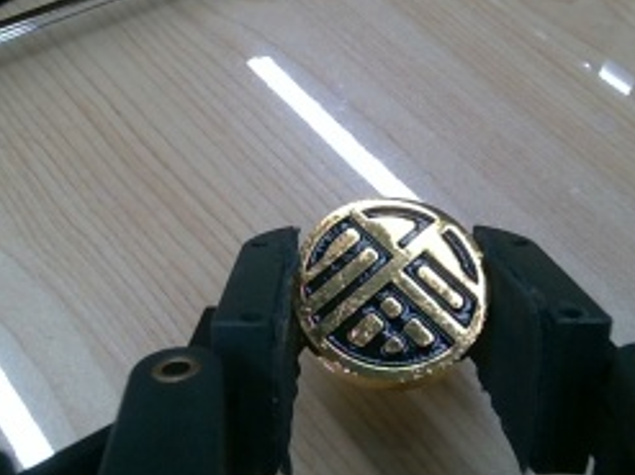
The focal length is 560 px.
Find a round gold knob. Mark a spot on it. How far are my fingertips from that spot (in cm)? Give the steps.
Where the fingertips would meet: pixel (380, 263), depth ≈ 11.2 cm
Round gold knob: pixel (392, 288), depth ≈ 9.2 cm
Forward = object depth - fingertip depth = 9.2 - 11.2 = -2.0 cm
Right of the fingertips ≈ 0.0 cm
Down from the fingertips ≈ 0.3 cm
Straight-line distance = √(forward² + right² + down²) = √((-2.0)² + 0.0² + 0.3²) = 2.0 cm
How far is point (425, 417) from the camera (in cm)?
11.5
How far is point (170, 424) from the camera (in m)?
0.06
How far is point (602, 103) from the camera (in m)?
0.15
